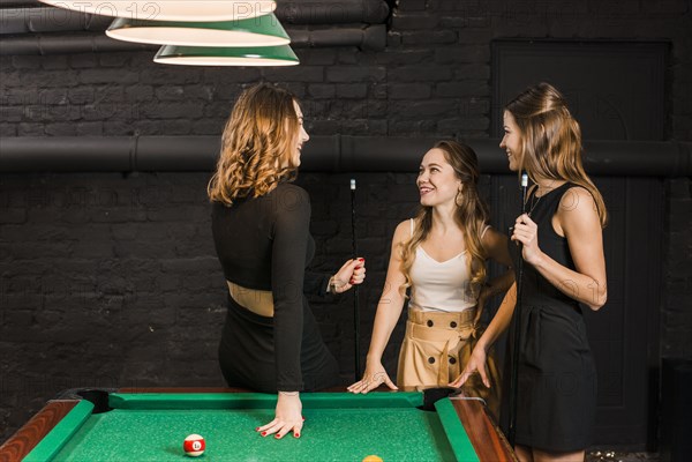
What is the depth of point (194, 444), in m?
2.463
